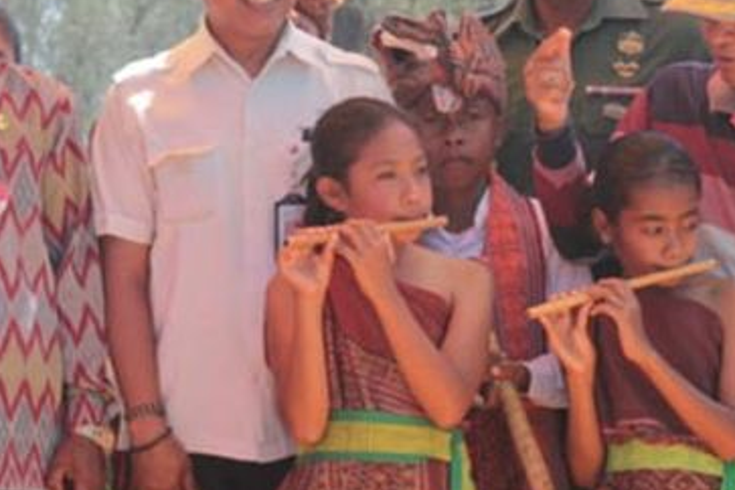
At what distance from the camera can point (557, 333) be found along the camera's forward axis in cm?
901

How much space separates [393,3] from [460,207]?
32417 mm

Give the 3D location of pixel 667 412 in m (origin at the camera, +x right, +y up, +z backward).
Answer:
(0.62, -0.34, -9.13)

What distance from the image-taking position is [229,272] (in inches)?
368

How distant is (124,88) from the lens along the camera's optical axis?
375 inches

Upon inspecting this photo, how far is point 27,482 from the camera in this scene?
9.01m

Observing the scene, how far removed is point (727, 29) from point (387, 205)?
0.90 m

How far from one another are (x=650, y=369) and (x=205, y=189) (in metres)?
1.04

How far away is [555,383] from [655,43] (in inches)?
60.8

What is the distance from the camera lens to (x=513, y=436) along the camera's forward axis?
30.3 ft

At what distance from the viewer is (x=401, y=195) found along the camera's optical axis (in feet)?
29.5

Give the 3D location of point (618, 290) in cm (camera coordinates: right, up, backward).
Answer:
(51, -9, -900)

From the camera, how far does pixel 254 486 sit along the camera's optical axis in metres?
9.28

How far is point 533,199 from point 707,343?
2.61ft

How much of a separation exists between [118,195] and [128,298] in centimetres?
23

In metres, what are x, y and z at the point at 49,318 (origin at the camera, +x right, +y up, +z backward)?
(-0.66, -0.15, -9.21)

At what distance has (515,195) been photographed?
9.67 meters

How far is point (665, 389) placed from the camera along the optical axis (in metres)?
9.04
